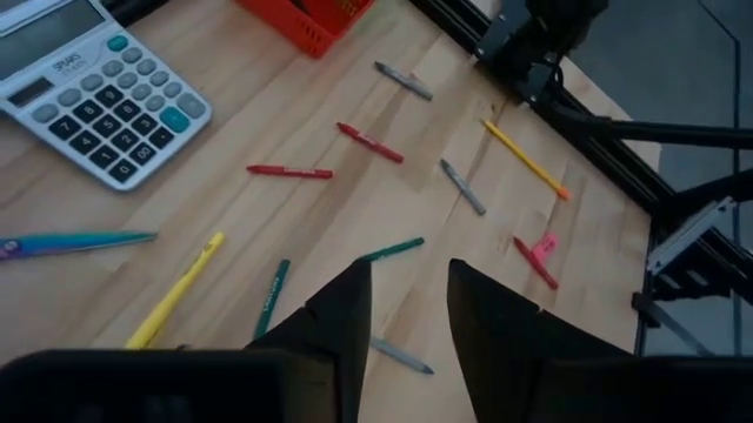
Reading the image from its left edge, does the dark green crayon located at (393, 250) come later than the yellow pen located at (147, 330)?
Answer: yes
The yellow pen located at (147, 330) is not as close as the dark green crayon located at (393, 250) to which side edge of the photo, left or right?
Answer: right
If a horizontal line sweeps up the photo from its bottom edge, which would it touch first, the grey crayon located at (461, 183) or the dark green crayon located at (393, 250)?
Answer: the dark green crayon
